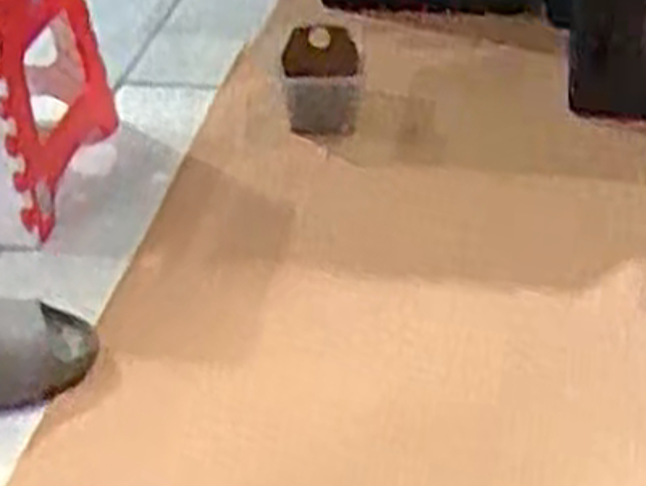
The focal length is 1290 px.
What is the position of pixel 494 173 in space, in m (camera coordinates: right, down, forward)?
(0.188, -0.076, 1.412)

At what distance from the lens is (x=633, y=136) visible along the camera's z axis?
4.736 ft

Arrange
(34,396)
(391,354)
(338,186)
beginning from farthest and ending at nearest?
(338,186)
(391,354)
(34,396)

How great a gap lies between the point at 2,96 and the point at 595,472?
26.35 inches

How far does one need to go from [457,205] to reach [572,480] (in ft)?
1.26

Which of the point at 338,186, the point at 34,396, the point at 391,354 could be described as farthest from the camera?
the point at 338,186

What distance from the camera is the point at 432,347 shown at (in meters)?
1.25

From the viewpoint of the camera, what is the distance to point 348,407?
1.27m

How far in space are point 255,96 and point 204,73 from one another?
0.480ft

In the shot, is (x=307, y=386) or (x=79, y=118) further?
(x=79, y=118)

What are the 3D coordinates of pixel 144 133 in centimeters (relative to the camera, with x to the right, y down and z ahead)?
(-21.8, -13.4, 157.0)

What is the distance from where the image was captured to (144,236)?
1367mm

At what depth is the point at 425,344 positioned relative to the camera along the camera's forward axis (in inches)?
49.20

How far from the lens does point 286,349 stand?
51.37 inches

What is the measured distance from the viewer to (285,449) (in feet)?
4.18

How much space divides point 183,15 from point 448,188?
627 mm

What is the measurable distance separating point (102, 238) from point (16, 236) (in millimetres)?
89

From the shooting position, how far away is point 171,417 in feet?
4.28

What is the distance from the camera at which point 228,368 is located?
1.31 meters

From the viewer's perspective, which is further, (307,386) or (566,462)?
(307,386)

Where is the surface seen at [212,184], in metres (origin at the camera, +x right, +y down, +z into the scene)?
(-0.122, -0.064, 1.417)

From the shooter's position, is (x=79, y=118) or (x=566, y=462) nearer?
(x=566, y=462)

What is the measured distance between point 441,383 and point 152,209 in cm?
38.0
